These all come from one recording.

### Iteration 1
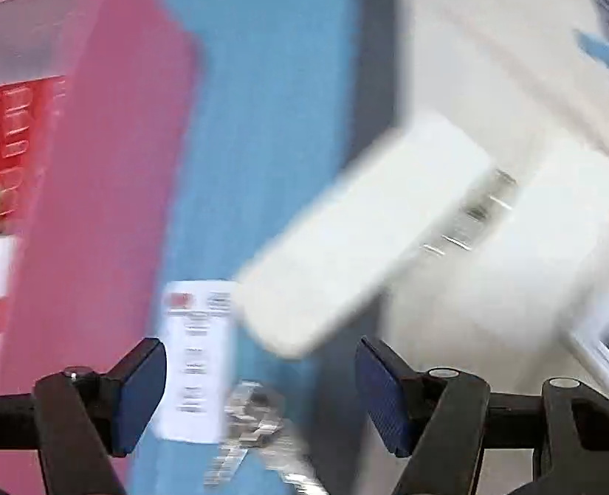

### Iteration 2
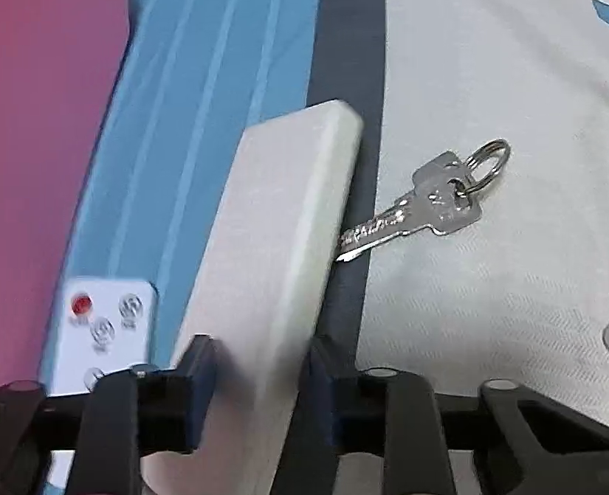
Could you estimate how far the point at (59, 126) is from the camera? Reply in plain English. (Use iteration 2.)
Roughly 22 centimetres.
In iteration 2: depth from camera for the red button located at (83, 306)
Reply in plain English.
Somewhere near 21 centimetres.
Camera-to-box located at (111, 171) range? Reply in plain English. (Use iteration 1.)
I'd estimate 27 centimetres.
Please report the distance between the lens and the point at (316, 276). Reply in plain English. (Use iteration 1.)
That's 25 centimetres.
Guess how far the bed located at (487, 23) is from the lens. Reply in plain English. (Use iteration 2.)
Roughly 23 centimetres from the viewpoint.
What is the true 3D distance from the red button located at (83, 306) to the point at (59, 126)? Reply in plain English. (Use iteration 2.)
About 8 centimetres, straight-line.
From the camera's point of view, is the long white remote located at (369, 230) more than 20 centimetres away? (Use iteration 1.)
Yes.
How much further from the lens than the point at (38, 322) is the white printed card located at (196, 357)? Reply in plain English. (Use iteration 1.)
By about 6 centimetres.
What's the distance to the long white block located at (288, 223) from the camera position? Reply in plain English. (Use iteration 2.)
Its depth is about 16 centimetres.
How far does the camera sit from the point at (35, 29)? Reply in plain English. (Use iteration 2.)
Approximately 19 centimetres.
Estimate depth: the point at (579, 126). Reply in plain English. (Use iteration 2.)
It's about 20 centimetres away.
